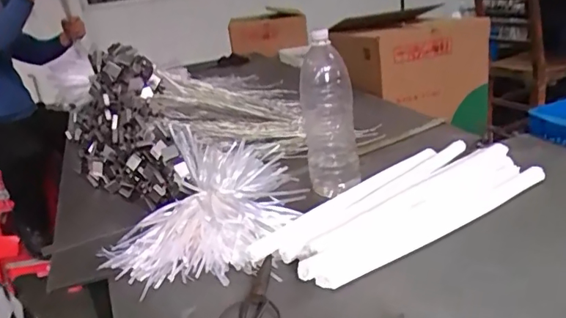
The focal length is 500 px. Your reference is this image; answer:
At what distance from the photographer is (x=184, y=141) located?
1125 millimetres

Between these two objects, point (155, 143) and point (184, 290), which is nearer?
point (184, 290)

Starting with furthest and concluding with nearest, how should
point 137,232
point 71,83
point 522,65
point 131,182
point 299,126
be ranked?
point 522,65 → point 71,83 → point 299,126 → point 131,182 → point 137,232

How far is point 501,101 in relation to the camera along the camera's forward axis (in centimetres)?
235.1

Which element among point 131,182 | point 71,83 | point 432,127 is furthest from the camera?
point 71,83

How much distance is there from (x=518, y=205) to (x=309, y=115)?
0.45 metres

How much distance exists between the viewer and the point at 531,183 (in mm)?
946

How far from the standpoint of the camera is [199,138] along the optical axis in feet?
4.01

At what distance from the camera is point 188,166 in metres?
1.06

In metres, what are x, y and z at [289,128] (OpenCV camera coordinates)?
(0.019, -0.083, 1.357)

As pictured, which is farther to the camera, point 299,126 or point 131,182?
point 299,126

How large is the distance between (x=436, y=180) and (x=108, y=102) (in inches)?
30.99

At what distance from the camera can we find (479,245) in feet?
2.59

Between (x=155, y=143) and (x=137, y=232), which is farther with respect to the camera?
(x=155, y=143)

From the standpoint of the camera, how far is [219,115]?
135.8 cm

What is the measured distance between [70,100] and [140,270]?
97.4 cm

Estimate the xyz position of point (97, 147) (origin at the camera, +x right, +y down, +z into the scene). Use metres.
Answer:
(-0.510, -0.031, 1.371)

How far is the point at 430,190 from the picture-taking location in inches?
35.32

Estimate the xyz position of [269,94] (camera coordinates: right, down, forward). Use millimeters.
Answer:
(-54, -253, 1962)

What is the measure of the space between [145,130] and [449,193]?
669 mm

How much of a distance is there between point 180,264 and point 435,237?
0.43 metres

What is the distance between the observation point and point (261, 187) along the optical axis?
1.04 m

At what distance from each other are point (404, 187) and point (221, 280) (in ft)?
1.21
